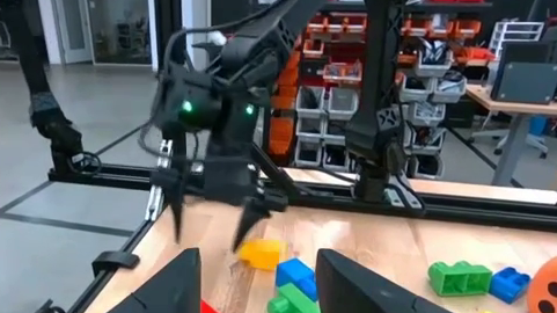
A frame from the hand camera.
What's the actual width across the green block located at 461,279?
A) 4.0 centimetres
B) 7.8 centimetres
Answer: A
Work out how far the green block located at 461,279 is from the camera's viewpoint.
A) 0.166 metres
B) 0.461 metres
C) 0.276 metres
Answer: B
